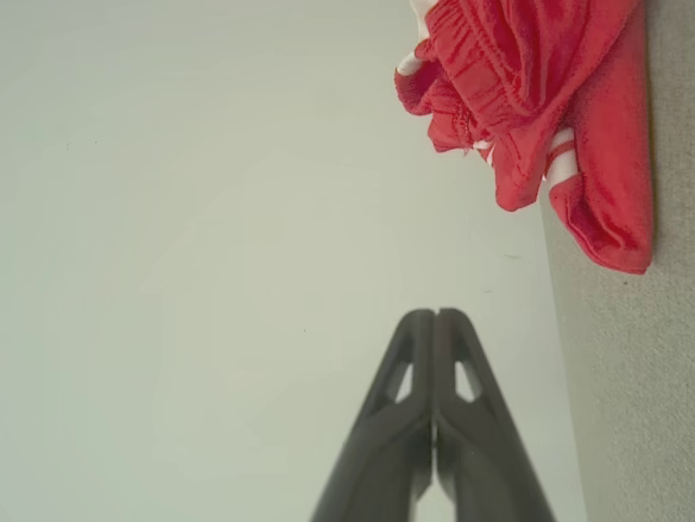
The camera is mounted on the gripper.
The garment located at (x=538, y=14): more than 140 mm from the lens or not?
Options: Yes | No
Yes

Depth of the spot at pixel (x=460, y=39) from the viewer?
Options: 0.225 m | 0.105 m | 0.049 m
0.225 m

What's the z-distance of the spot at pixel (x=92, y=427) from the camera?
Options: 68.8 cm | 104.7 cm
68.8 cm

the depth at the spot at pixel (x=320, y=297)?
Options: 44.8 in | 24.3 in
24.3 in

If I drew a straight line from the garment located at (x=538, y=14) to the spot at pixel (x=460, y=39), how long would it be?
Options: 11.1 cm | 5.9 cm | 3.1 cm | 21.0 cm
3.1 cm

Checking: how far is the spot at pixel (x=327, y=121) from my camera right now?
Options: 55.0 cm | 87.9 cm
55.0 cm

